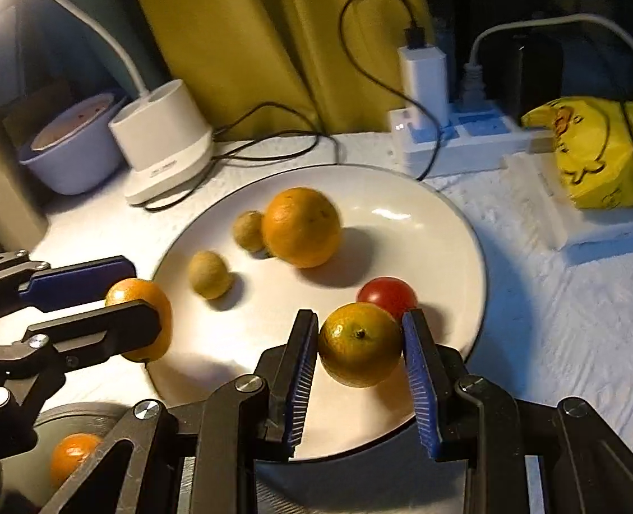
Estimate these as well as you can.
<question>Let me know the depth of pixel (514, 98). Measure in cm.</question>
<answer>20.0 centimeters</answer>
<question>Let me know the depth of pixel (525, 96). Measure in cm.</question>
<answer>19.0 centimeters</answer>
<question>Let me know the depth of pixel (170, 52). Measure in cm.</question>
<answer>27.9 centimeters</answer>
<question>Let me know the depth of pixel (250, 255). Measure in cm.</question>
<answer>21.5 centimeters</answer>
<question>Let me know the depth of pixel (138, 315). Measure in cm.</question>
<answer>11.4 centimeters</answer>
